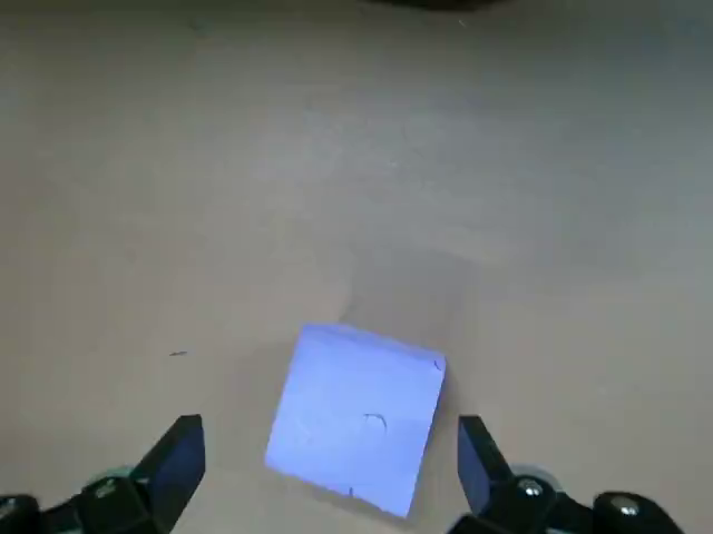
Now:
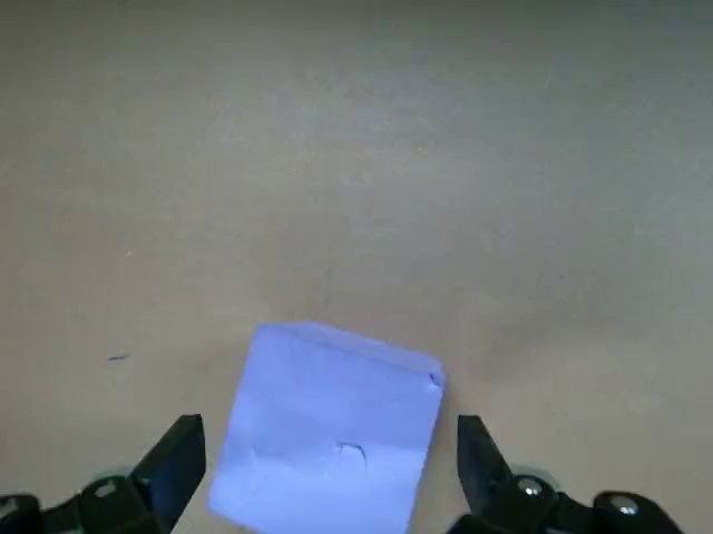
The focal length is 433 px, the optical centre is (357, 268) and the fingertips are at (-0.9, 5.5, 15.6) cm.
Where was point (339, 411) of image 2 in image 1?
[364, 390]
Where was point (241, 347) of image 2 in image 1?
[287, 344]
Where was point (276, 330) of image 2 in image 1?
[318, 329]
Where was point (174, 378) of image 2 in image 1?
[227, 372]
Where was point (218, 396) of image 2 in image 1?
[268, 383]
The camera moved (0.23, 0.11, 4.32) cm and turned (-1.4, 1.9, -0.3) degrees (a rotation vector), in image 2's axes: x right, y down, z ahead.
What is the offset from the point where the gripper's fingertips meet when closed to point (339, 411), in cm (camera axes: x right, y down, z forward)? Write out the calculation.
Same point in image 1: (364, 390)
Lens distortion: small
Without the rotation = (364, 390) rotated by (1.4, -1.9, 0.3) degrees = (349, 379)
Parallax in y = 379 − 411 = -32 px
Pixels from centre = 379 − 268 = 111 px
Depth = (focal length × move down − pixels from centre × move ahead) / parallax = (433 × 0.11 − 111 × 4.32) / (-32) = (47.63 − 479.52) / (-32) = -431.89 / (-32) = 13.5 cm
Right of the camera = (x − centre x) × depth / focal length = (339 − 357) × 13.5 / 433 = -0.6 cm
Down from the camera = (y − centre y) × depth / focal length = (411 − 268) × 13.5 / 433 = 4.5 cm
From the fingertips = (right, down, depth) − fingertips = (-0.6, 4.5, 13.5) − (-0.9, 5.5, 15.6) = (0.3, -1.0, -2.1) cm
Is that point where the fingertips would close? maybe
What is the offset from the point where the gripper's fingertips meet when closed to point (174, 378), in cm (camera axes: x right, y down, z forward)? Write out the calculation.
Same point in image 1: (227, 372)
Lens distortion: small
Without the rotation = (227, 372) rotated by (1.4, -1.9, 0.3) degrees = (211, 361)
Parallax in x = 211 − 174 = 37 px
Pixels from centre = 211 − 357 = -146 px
Depth = (focal length × move right − pixels from centre × move ahead) / parallax = (433 × 0.23 − (-146) × 4.32) / 37 = (99.59 − (-630.72)) / 37 = 730.31 / 37 = 19.7 cm
Right of the camera = (x − centre x) × depth / focal length = (174 − 357) × 19.7 / 433 = -8.3 cm
Down from the camera = (y − centre y) × depth / focal length = (378 − 268) × 19.7 / 433 = 5.0 cm
From the fingertips = (right, down, depth) − fingertips = (-8.3, 5.0, 19.7) − (-0.9, 5.5, 15.6) = (-7.4, -0.5, 4.1) cm
Is that point where the fingertips would close? no
